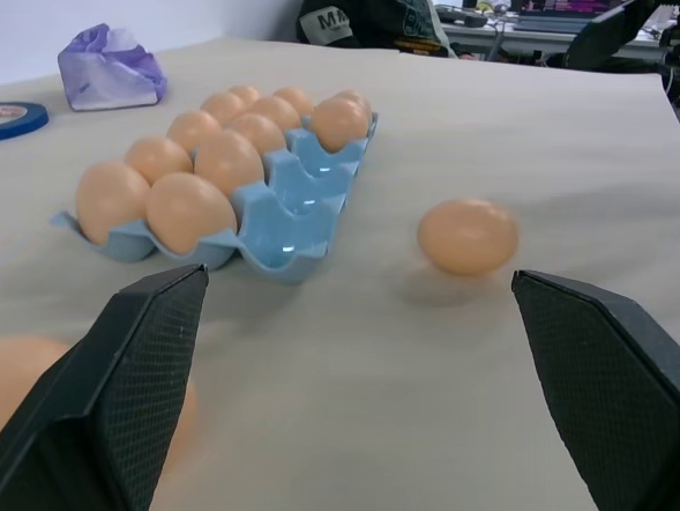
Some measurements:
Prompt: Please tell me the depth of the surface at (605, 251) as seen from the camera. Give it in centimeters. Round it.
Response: Depth: 25 centimeters.

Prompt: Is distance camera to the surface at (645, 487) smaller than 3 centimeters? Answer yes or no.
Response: no

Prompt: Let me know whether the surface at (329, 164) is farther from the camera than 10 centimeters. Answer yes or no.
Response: yes

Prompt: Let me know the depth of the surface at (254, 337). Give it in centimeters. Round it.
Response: It's 19 centimeters away.

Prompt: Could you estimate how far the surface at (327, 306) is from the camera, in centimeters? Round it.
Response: About 21 centimeters from the camera.

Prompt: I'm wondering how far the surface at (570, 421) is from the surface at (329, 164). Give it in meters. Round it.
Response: About 0.26 meters.

